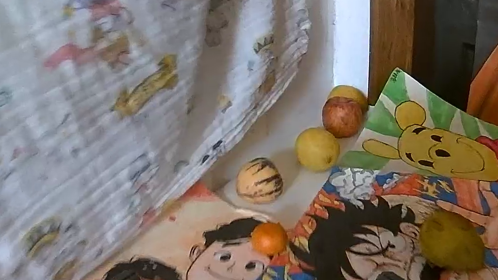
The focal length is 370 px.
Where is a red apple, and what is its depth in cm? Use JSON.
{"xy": [343, 116], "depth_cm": 53.4}
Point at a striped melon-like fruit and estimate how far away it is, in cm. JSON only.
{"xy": [259, 180], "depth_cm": 40.0}
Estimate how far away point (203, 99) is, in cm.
36.9
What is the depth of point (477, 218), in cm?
35.5
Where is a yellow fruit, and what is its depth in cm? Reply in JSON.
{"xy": [316, 145], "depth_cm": 45.7}
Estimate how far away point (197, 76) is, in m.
0.353
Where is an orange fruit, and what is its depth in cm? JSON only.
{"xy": [269, 238], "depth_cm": 34.6}
